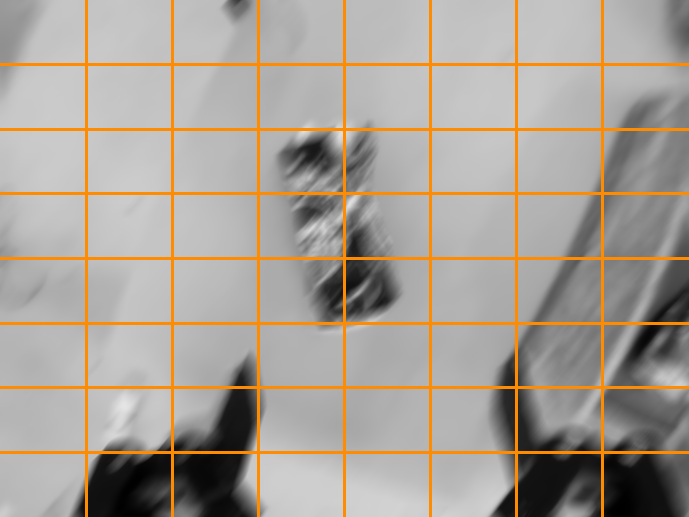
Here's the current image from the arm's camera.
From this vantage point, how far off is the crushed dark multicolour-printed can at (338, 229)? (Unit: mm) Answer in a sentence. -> The crushed dark multicolour-printed can at (338, 229) sits 242mm from the camera.
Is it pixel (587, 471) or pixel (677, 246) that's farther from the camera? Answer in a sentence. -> Between pixel (587, 471) and pixel (677, 246), the one lying at greater depth is pixel (677, 246).
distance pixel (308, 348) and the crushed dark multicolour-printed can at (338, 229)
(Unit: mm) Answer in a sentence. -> Measured point to point, pixel (308, 348) and the crushed dark multicolour-printed can at (338, 229) are 96mm apart.
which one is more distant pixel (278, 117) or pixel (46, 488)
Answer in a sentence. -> Checking pixel (278, 117) against pixel (46, 488), the farther from the camera turns out to be pixel (46, 488).
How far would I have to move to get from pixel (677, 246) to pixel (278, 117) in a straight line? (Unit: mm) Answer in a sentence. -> Going straight from pixel (677, 246) to pixel (278, 117) covers 315mm.
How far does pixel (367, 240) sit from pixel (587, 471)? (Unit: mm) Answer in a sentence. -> Pixel (587, 471) and pixel (367, 240) are 180mm apart.
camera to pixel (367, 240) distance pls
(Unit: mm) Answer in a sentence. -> The depth of pixel (367, 240) is 249mm.
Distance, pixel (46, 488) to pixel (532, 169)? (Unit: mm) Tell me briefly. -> Straight-line distance, pixel (46, 488) to pixel (532, 169): 1960mm.
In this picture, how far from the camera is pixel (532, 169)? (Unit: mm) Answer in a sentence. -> The depth of pixel (532, 169) is 278mm.
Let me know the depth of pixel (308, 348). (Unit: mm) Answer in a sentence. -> Looking through the camera, pixel (308, 348) is about 294mm away.
